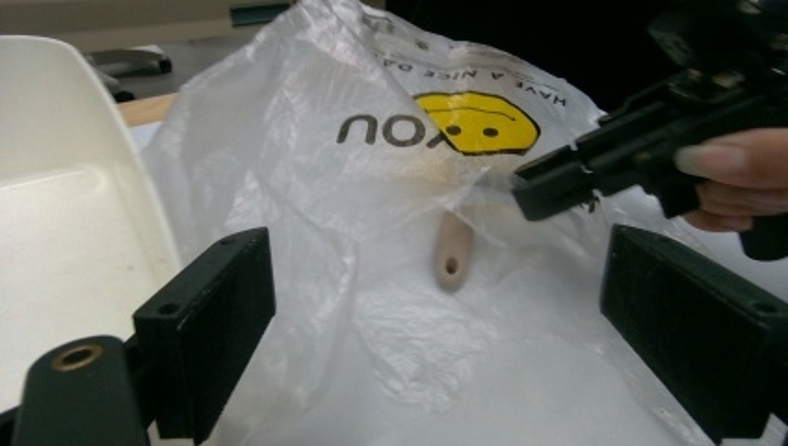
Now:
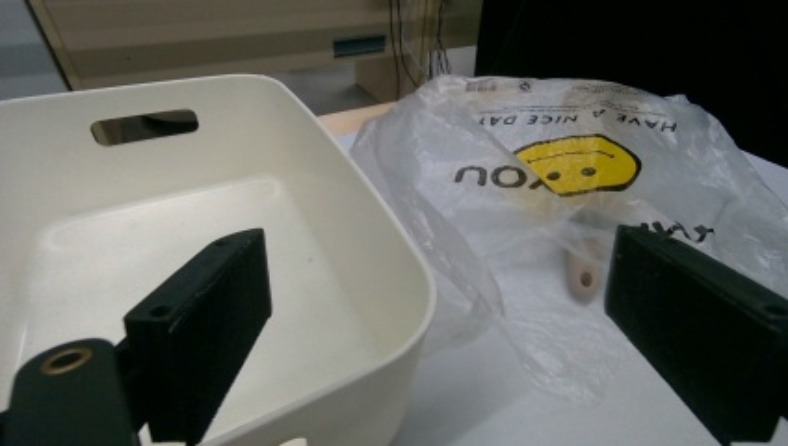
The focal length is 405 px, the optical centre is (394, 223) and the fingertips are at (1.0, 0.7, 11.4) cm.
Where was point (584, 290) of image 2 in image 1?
[449, 278]
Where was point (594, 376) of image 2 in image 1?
[452, 375]
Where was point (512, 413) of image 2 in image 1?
[354, 433]
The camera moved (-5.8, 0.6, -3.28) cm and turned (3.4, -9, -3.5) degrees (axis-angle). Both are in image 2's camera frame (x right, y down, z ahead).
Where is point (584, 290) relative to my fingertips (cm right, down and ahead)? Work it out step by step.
Match in image 1: (449, 278)
Lens distortion: small
Corrected for the turn = (449, 278) rotated by (-3.4, 9, 3.5) degrees = (512, 310)
Parallax in x = 512 − 584 = -72 px
Pixels from centre = 512 − 394 = 118 px
Depth = (focal length × move right − pixels from centre × move ahead) / parallax = (405 × (-5.8) − 118 × (-3.28)) / (-72) = (-2349 − (-387.04)) / (-72) = -1961.96 / (-72) = 27.2 cm
Right of the camera = (x − centre x) × depth / focal length = (584 − 394) × 27.2 / 405 = 12.8 cm
Down from the camera = (y − centre y) × depth / focal length = (290 − 223) × 27.2 / 405 = 4.5 cm
Offset = (right, down, depth) − fingertips = (12.8, 4.5, 27.2) − (1.0, 0.7, 11.4) = (11.8, 3.8, 15.8) cm
Between the fingers? no
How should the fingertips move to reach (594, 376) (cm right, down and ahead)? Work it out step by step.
Match in image 1: (452, 375)
Lens distortion: small
Corrected for the turn = (452, 375) rotated by (-3.4, 9, 3.5) degrees = (510, 414)
Parallax in x = 510 − 594 = -84 px
Pixels from centre = 510 − 394 = 116 px
Depth = (focal length × move right − pixels from centre × move ahead) / parallax = (405 × (-5.8) − 116 × (-3.28)) / (-84) = (-2349 − (-380.48)) / (-84) = -1968.52 / (-84) = 23.4 cm
Right of the camera ≈ 11.7 cm
Down from the camera ≈ 9.0 cm
Offset = (right, down, depth) − fingertips = (11.7, 9.0, 23.4) − (1.0, 0.7, 11.4) = (10.7, 8.3, 12.0) cm
Between the fingers? no
